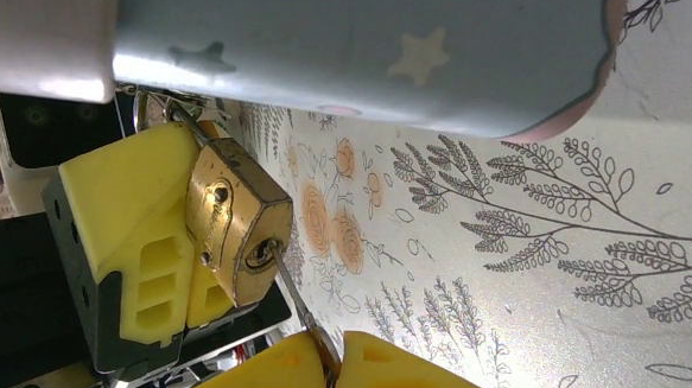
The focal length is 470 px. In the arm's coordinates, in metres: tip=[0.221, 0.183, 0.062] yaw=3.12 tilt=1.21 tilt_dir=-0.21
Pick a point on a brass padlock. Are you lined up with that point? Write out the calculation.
Brass padlock: pixel (239, 212)
Where the gripper would land if lowered straight down: (532, 305)
Gap right in the picture ≈ -0.018 m
Gap up in the picture ≈ 0.028 m
Picture right, in the arm's axes = (cos(yaw), sin(yaw)) = (cos(3.12), sin(3.12)) = (-1.000, 0.022)
Picture up, in the arm's axes = (-sin(yaw), cos(yaw)) = (-0.022, -1.000)
Move = gap right × picture right + gap up × picture up = -0.018 × (-1.000, 0.022) + 0.028 × (-0.022, -1.000) = (0.017, -0.028) m
New position = tip + move = (0.221, 0.183) + (0.017, -0.028) = (0.238, 0.155) m
Length of the move = √(0.017² + (-0.028)²) = 0.033 m
Lined up (within 0.02 m)? 0.033 ≥ 0.02, so no
